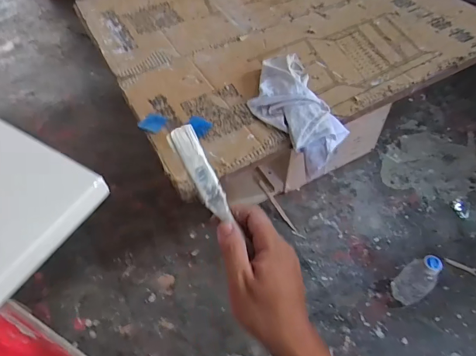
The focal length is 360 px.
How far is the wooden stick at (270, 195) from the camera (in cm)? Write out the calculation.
Opposite edges: (255, 171), (296, 229)
Actual span: about 17.9 cm
Span in the image = sqrt((296 - 255)^2 + (229 - 171)^2) = 71 px
Distance from the camera = focal length * actual span / span in the image = 360 * 17.9 / 71 = 90.8 cm
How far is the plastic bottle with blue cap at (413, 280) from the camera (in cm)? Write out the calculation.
Opposite edges: (437, 257), (397, 301)
Actual span: about 11.8 cm
Span in the image = sqrt((437 - 397)^2 + (301 - 257)^2) = 59 px
Distance from the camera = focal length * actual span / span in the image = 360 * 11.8 / 59 = 72.0 cm
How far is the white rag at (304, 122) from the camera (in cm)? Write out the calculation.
Opposite edges: (262, 61), (339, 144)
Actual span: about 17.6 cm
Span in the image = sqrt((339 - 262)^2 + (144 - 61)^2) = 113 px
Distance from the camera = focal length * actual span / span in the image = 360 * 17.6 / 113 = 56.1 cm
